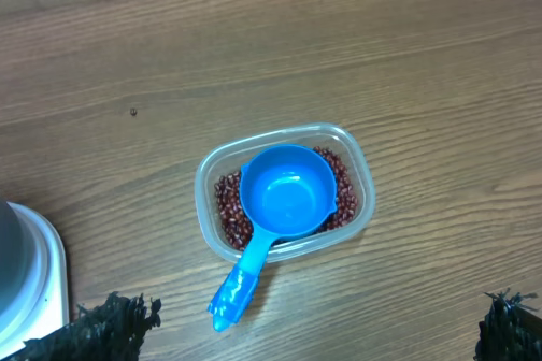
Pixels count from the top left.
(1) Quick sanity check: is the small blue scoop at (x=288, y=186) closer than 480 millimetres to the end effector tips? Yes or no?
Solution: Yes.
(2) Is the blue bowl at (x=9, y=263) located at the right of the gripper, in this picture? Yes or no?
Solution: No.
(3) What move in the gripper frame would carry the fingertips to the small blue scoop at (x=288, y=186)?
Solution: 3.1 centimetres left, 7.3 centimetres down, 25.7 centimetres forward.
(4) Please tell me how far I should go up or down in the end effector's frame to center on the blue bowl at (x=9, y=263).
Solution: 9.1 centimetres down.
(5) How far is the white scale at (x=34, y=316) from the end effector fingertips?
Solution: 34.2 centimetres.
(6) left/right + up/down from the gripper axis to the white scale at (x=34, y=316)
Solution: 25.5 centimetres left, 16.0 centimetres down.
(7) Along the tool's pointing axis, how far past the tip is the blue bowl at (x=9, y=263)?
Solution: 14.6 centimetres.
